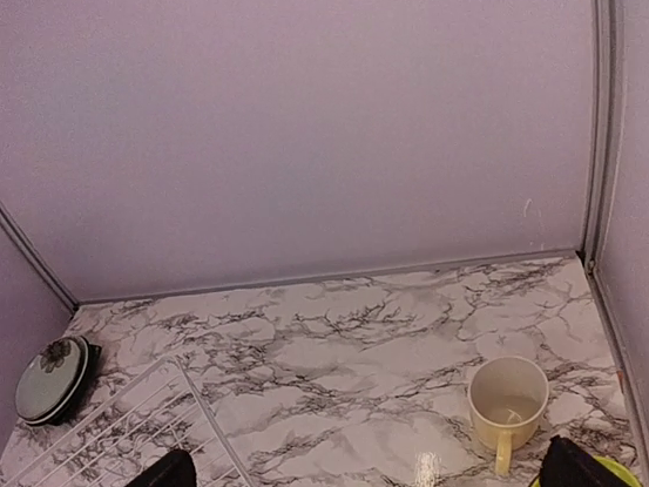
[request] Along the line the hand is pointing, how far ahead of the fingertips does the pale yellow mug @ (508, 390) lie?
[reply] 0.246 m.
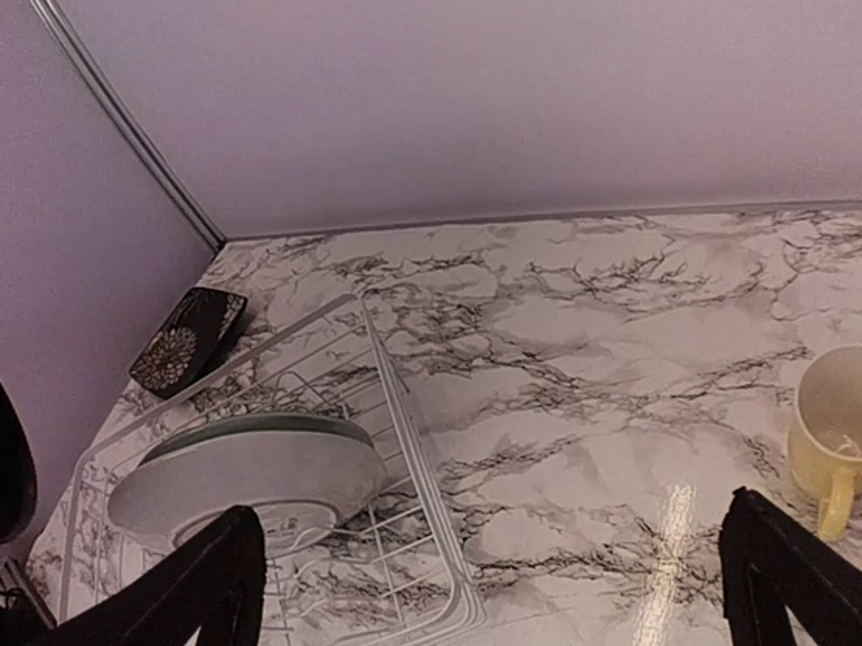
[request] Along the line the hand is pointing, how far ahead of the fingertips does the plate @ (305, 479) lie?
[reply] 0.162 m.
